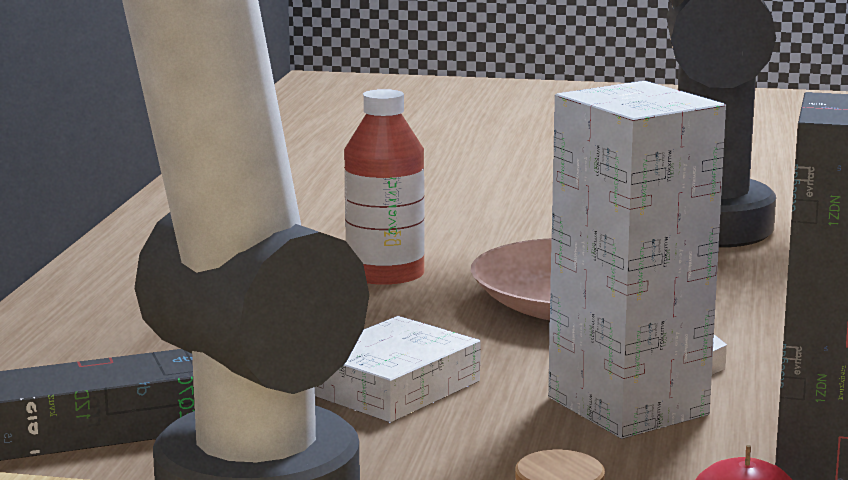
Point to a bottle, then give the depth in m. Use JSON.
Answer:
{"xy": [385, 191], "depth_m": 1.252}

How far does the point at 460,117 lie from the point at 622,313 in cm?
81.6

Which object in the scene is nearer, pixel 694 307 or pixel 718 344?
pixel 694 307

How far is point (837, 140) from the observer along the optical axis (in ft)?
2.790

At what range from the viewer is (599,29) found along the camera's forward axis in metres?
1.925

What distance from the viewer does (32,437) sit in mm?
983

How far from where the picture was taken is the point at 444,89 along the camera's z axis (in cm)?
190.8

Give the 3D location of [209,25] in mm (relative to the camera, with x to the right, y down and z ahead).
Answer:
(-102, -102, 809)

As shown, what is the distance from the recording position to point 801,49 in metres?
1.890

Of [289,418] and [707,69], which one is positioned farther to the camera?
[707,69]

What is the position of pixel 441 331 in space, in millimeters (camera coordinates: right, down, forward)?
(11, 59, 1099)

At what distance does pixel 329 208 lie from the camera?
4.804ft

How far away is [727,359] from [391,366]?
0.237 metres

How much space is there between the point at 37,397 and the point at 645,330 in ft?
1.158

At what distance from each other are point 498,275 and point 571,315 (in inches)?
8.75

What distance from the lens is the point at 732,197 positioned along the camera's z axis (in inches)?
53.82

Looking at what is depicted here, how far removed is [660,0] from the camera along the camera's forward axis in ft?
6.243

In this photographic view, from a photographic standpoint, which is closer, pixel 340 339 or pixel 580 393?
pixel 340 339
